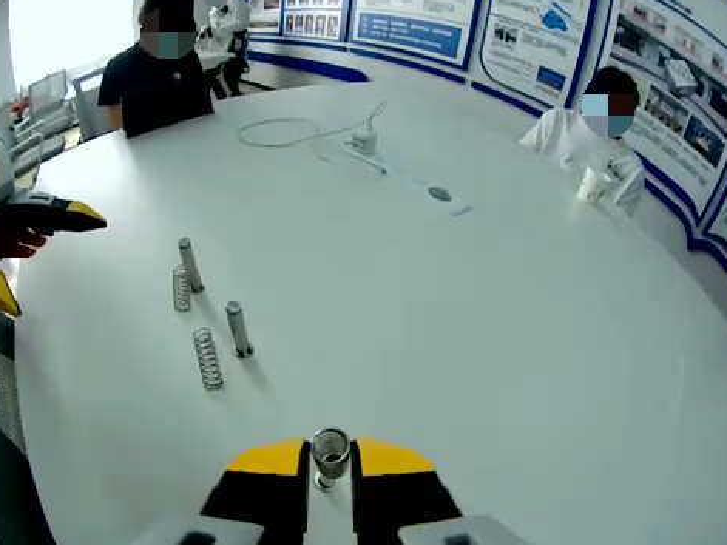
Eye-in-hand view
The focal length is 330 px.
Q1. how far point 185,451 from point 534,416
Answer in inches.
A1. ~11.2 inches

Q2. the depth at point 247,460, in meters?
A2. ~0.077 meters

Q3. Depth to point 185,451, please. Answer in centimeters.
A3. ~17.8 centimeters

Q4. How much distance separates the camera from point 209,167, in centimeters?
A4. ~46.2 centimeters

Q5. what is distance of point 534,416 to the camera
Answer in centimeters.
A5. ~24.1 centimeters

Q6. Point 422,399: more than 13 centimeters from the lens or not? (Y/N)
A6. Y

